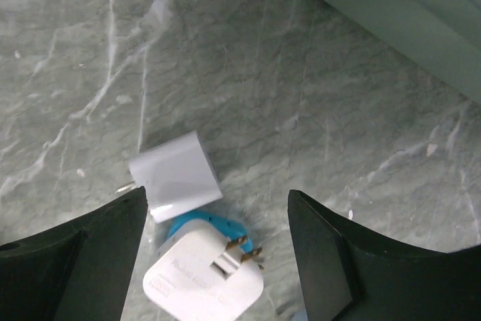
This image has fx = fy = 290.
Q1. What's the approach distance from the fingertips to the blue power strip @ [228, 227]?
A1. 7 mm.

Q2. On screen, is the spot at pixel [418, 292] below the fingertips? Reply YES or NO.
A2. YES.

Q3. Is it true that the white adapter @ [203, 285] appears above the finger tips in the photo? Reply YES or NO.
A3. NO.

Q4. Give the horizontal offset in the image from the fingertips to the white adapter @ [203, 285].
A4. Left: 10 mm.

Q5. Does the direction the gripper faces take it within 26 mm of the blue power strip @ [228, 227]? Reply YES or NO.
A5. NO.

